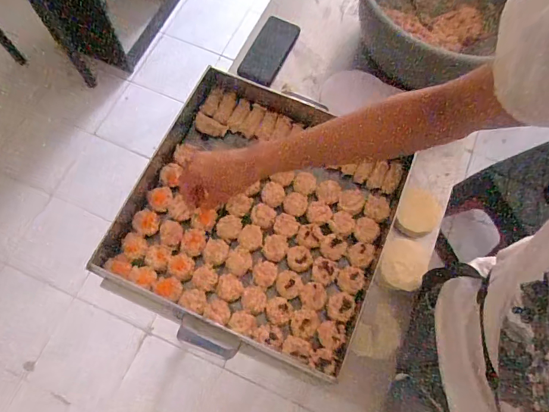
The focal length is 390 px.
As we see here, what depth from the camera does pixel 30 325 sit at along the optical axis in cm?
158.3

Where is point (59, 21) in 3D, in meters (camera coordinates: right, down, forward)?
(-0.840, -0.719, 1.518)

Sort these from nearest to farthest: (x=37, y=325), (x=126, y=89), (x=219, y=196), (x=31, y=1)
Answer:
(x=219, y=196) < (x=31, y=1) < (x=37, y=325) < (x=126, y=89)

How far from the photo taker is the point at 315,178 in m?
0.70

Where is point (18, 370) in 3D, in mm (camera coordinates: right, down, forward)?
(-939, 602, 1429)

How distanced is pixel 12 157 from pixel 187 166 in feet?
4.02

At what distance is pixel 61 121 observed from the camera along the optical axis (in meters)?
1.67

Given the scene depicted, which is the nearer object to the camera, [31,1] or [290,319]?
[290,319]

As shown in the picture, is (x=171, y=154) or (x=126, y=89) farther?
(x=126, y=89)

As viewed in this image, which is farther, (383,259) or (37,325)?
(37,325)

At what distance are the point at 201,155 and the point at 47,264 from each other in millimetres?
1300

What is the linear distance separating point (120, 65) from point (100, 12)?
0.23 meters

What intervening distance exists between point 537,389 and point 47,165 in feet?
5.73

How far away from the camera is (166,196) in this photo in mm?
671

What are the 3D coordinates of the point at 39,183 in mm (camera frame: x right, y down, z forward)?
(-958, -93, 1586)

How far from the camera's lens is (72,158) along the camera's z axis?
62.43 inches

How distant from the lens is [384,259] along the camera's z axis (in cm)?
64.9

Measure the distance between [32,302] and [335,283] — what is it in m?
1.50

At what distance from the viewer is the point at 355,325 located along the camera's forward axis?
61.7 centimetres

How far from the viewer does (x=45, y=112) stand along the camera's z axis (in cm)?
162.9

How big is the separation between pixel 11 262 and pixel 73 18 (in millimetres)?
1008

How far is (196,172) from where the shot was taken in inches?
27.20

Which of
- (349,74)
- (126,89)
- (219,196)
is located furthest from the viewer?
(126,89)
